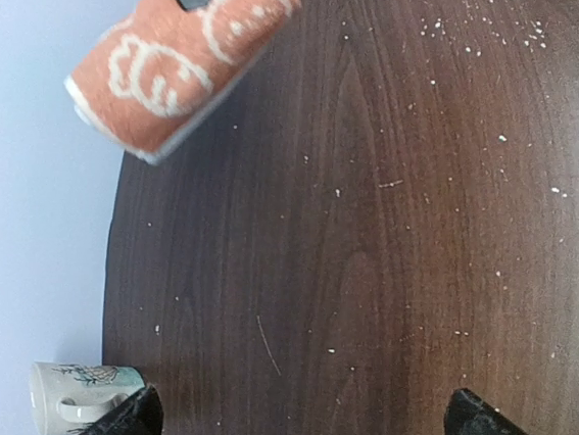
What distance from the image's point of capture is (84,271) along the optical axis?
0.472 meters

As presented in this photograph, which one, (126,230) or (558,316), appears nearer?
(558,316)

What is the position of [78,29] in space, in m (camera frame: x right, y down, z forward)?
(-0.381, -0.343, 0.479)

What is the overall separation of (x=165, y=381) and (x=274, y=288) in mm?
195

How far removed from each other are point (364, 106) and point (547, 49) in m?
0.159

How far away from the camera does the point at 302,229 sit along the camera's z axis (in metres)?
0.281

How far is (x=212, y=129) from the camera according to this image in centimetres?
39.3

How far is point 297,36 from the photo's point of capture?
34.4 cm

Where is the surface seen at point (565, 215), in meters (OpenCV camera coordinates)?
(0.169, -0.003, 0.164)

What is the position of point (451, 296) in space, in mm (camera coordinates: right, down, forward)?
(104, 50, 199)

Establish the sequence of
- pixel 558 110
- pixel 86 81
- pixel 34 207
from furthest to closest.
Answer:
1. pixel 34 207
2. pixel 558 110
3. pixel 86 81

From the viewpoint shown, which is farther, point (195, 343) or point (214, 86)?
point (195, 343)

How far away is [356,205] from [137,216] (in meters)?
0.338

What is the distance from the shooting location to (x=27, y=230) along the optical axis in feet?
1.330

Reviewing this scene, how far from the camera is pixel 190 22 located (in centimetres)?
16.2

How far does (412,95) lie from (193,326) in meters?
0.301

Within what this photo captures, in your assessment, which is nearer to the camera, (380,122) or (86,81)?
(86,81)

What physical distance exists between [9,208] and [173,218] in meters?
0.265

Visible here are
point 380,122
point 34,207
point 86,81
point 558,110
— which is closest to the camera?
point 86,81

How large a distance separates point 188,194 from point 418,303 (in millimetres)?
285

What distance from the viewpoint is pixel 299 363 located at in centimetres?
25.5

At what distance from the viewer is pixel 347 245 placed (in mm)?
254

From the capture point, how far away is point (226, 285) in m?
0.321
